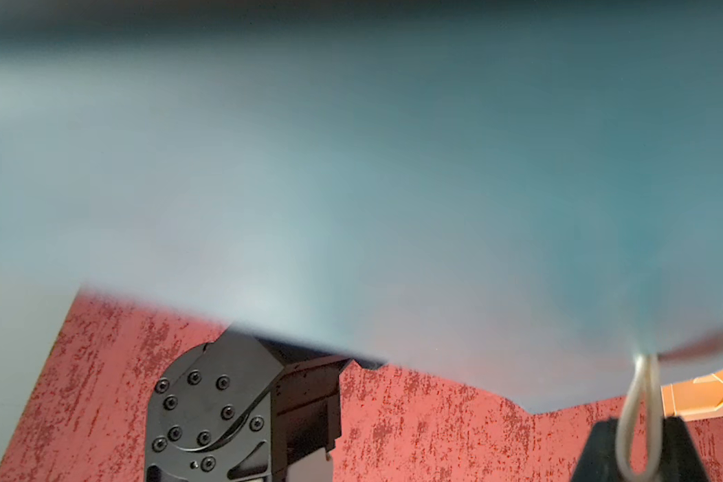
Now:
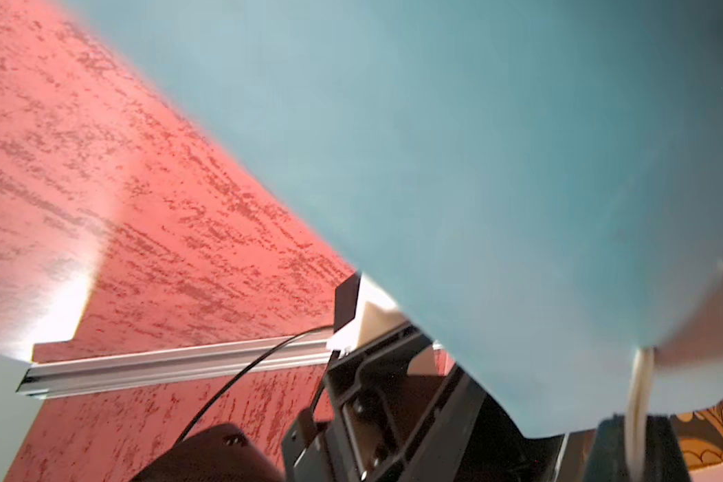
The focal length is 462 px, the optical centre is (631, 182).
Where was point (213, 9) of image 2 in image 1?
out of view
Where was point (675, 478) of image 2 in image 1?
on the gripper
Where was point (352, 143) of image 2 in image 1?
out of view
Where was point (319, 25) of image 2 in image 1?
out of view
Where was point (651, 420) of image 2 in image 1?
on the gripper
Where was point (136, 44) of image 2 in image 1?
out of view
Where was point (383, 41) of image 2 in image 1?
out of view
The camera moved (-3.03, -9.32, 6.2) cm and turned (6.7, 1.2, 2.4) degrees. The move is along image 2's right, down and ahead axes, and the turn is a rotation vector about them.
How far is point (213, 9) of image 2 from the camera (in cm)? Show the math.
Match in image 1: out of view, so can't triangulate
Depth: about 3.9 cm
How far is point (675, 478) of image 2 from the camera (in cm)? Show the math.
Match in image 1: it moves with the camera, so can't triangulate
Depth: about 7.5 cm
